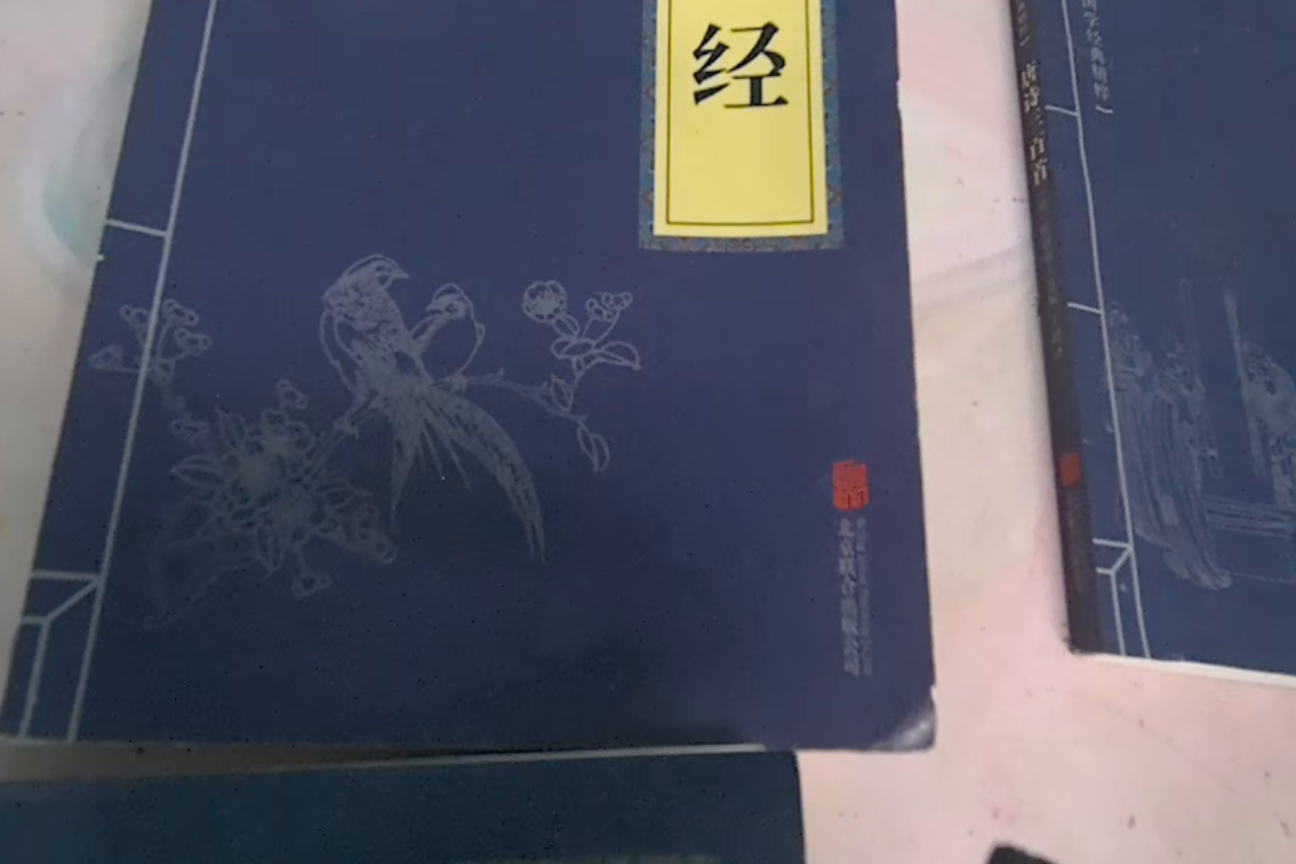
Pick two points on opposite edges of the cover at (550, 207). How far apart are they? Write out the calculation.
Actual size ≈ 12.6 cm
Edge pixels: (112, 198), (904, 215)
Apparent size = √((904 - 112)² + (215 - 198)²) = 792 px
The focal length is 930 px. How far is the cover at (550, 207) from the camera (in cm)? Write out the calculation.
Distance = focal length × actual size / apparent size = 930 × 12.6 / 792 = 14.8 cm
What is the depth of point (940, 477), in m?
0.19
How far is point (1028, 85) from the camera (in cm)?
22.3
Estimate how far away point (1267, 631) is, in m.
0.19
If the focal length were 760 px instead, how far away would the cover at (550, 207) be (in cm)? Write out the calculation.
Distance = focal length × actual size / apparent size = 760 × 12.6 / 792 = 12.1 cm
